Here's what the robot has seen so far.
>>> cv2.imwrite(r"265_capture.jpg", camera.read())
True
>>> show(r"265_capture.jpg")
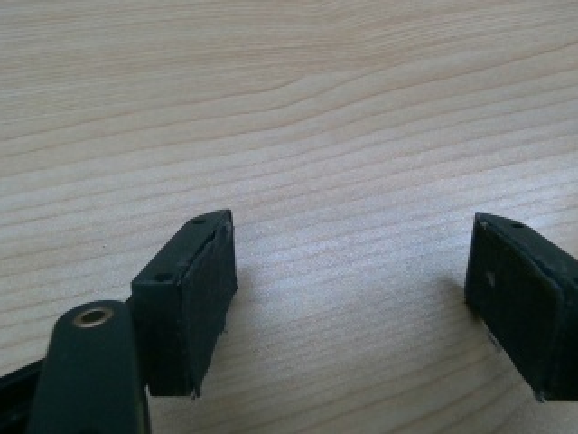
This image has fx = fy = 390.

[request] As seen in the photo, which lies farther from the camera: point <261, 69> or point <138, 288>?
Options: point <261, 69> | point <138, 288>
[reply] point <261, 69>
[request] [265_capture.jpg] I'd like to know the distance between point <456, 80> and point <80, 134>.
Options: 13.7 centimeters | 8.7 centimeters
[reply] 13.7 centimeters
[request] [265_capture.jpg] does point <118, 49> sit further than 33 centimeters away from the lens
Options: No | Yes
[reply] No
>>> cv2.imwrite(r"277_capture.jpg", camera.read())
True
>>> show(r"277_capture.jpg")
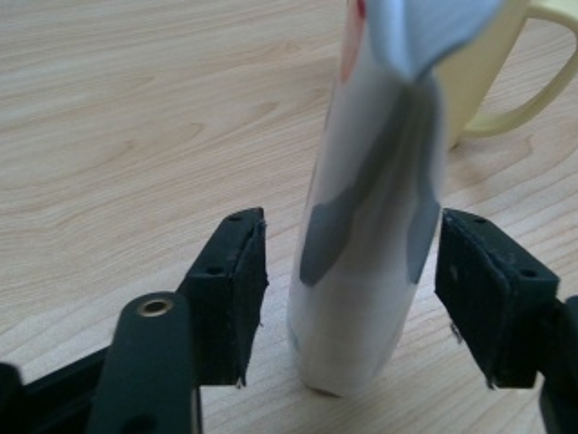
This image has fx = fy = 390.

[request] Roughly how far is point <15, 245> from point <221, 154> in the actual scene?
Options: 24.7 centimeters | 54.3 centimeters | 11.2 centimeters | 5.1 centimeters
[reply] 11.2 centimeters
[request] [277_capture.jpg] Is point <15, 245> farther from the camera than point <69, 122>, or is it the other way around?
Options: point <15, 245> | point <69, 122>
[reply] point <69, 122>
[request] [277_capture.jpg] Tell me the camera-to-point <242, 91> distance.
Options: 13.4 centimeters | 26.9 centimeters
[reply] 26.9 centimeters
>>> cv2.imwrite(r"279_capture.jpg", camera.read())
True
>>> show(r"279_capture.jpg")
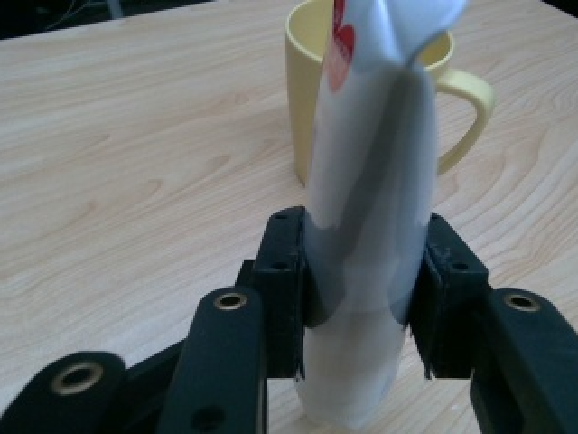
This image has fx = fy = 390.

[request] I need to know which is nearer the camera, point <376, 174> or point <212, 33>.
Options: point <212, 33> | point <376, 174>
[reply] point <376, 174>
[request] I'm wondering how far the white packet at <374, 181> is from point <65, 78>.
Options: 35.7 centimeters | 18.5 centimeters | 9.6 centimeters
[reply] 35.7 centimeters
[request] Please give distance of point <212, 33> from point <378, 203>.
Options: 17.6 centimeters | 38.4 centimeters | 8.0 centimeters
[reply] 38.4 centimeters
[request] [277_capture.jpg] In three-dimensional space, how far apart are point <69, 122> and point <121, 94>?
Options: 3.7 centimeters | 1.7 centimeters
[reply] 3.7 centimeters
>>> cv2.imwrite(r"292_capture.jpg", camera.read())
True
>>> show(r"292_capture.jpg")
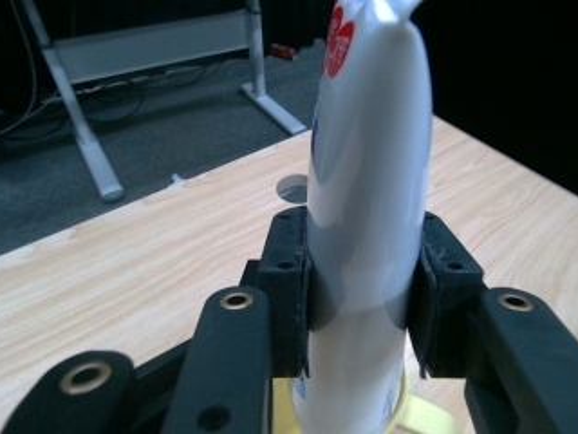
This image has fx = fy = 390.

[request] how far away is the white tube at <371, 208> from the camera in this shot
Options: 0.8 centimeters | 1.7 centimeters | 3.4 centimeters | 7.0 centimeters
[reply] 7.0 centimeters
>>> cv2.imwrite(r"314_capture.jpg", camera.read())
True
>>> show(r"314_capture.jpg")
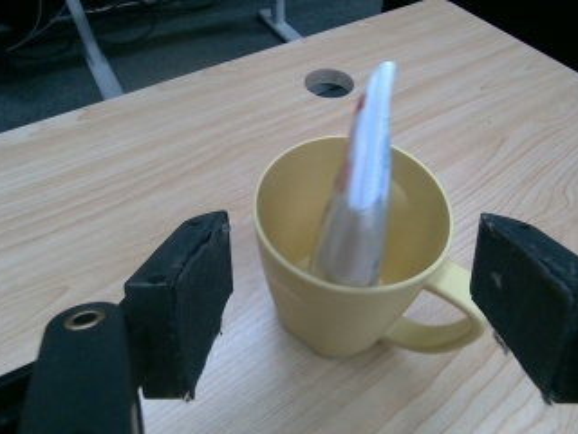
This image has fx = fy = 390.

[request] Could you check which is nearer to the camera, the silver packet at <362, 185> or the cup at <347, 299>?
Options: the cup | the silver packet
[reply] the silver packet
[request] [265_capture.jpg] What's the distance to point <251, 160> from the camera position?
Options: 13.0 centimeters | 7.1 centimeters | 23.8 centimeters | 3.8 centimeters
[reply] 13.0 centimeters
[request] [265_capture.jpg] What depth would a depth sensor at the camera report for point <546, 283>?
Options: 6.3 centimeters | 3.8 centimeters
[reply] 6.3 centimeters
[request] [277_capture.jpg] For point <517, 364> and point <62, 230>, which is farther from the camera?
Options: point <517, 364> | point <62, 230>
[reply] point <62, 230>
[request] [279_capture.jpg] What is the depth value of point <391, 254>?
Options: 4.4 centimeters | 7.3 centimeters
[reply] 7.3 centimeters
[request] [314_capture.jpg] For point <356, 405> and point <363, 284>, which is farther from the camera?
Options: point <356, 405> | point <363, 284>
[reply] point <356, 405>
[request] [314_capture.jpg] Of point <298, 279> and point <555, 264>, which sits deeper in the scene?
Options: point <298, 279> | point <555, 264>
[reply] point <298, 279>
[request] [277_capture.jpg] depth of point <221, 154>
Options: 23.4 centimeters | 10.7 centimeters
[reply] 23.4 centimeters
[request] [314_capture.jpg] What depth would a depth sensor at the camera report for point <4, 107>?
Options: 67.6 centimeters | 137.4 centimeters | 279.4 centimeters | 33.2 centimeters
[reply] 137.4 centimeters
